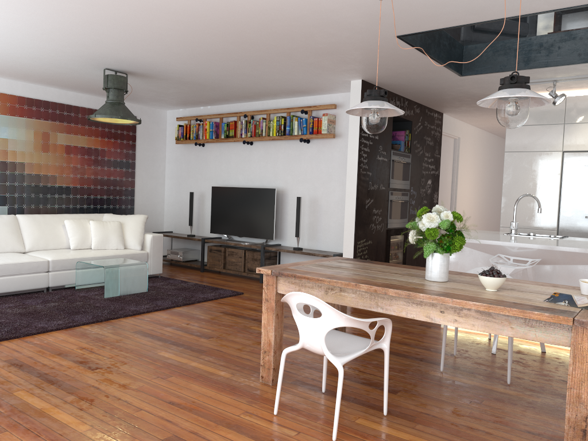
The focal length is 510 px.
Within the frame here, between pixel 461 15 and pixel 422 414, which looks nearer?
pixel 422 414

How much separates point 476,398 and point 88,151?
6268mm

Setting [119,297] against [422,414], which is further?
[119,297]

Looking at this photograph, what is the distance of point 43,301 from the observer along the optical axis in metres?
5.15

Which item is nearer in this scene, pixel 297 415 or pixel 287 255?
pixel 297 415

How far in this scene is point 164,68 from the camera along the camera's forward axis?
18.0ft

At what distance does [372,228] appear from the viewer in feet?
19.9

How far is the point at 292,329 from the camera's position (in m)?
4.55

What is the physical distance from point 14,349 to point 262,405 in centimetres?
201

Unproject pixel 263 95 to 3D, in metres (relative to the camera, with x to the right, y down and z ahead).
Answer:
(-0.41, -1.67, 6.78)

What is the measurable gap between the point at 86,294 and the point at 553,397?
4.56 metres

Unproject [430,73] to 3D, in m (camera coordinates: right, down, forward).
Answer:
(1.40, -1.52, 5.24)

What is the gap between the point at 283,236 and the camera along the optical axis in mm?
7042

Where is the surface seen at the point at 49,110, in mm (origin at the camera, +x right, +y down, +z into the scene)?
(-3307, -1489, 6893)

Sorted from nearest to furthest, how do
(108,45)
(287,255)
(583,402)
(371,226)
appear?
(583,402) < (108,45) < (371,226) < (287,255)

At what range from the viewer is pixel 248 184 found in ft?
24.3

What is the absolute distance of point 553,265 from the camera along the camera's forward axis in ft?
13.9

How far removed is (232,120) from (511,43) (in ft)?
12.7

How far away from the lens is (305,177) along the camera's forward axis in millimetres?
6798

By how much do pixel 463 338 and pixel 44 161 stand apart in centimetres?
573

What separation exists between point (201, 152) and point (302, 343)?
5779 mm

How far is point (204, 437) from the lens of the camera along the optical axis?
249 cm

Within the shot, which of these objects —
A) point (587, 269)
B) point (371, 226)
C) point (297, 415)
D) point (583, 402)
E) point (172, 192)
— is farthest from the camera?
point (172, 192)
